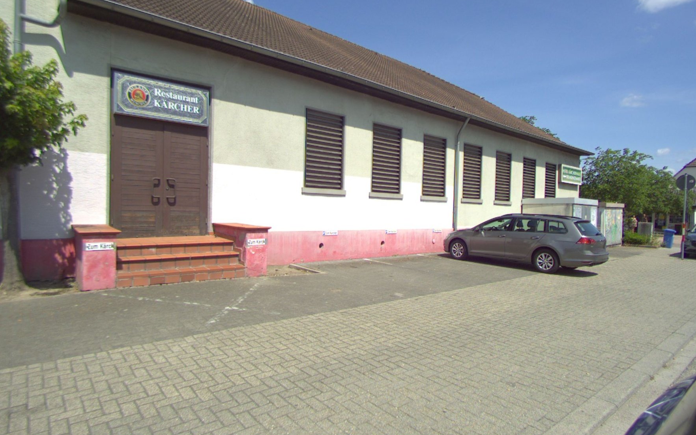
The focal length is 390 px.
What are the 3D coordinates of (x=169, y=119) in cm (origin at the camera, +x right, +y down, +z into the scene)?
(-374, -196, 812)

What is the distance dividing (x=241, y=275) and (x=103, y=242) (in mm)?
2381

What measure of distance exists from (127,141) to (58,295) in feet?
10.7

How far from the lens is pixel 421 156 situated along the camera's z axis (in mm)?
13293

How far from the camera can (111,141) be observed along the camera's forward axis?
7.51 m

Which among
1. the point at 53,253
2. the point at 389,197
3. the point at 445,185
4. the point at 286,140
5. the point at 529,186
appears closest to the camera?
the point at 53,253

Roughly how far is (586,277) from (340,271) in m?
5.90

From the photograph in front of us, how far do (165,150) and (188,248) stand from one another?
216 centimetres

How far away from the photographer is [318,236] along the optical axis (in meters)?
10.6

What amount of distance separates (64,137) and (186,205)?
249cm

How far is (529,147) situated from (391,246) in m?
10.1

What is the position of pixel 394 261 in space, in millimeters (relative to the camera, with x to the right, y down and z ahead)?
(1317, 1178, 11059)

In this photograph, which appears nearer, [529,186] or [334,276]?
[334,276]

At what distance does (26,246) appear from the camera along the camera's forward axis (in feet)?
21.6

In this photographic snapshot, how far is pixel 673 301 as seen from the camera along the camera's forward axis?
7031 millimetres

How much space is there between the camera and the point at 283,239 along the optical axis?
9.87 m

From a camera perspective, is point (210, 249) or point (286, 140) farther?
point (286, 140)

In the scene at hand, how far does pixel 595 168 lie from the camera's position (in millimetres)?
27863

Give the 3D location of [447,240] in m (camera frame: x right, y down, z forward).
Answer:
(3.24, 0.70, 12.80)

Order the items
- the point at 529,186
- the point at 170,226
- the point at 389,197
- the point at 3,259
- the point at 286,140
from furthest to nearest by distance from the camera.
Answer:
the point at 529,186 → the point at 389,197 → the point at 286,140 → the point at 170,226 → the point at 3,259

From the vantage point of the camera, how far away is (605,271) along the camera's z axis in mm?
10550

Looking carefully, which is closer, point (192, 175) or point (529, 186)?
point (192, 175)

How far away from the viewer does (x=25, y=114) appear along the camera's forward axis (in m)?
5.07
